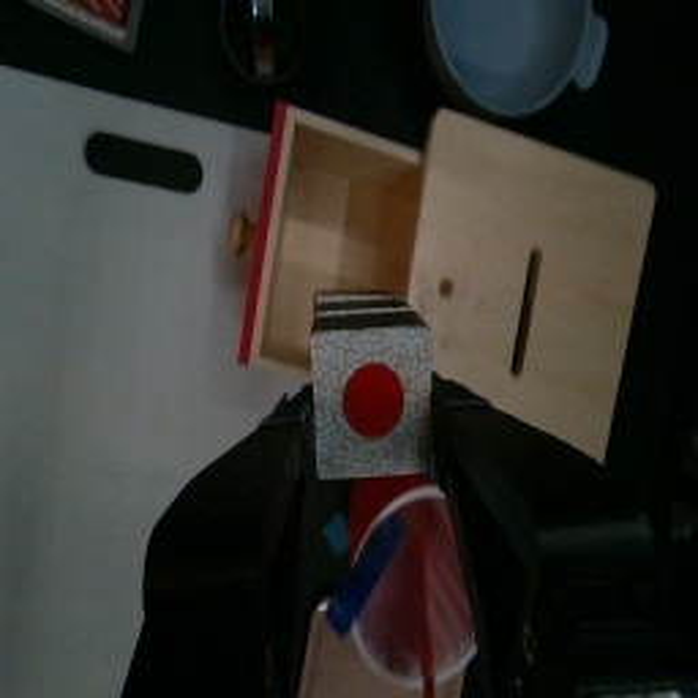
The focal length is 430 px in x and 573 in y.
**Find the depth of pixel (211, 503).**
It's about 79 millimetres away.

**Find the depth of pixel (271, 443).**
It's about 101 millimetres away.

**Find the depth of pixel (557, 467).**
It's about 84 millimetres away.

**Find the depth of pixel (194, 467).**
It's about 395 millimetres away.

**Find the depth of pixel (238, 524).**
It's about 74 millimetres away.

